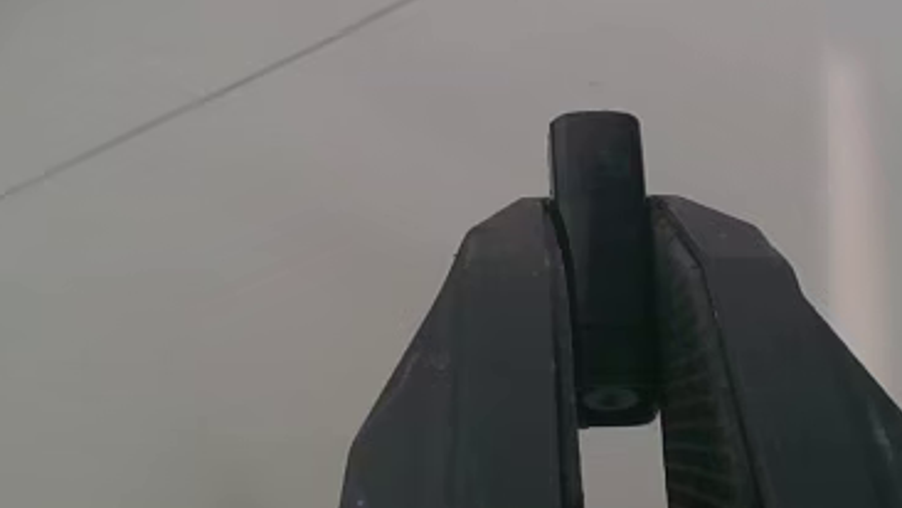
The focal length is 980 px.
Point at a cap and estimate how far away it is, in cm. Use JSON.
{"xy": [605, 237], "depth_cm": 9.2}
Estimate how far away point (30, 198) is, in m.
0.25
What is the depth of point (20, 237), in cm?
23.7
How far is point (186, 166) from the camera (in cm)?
25.1
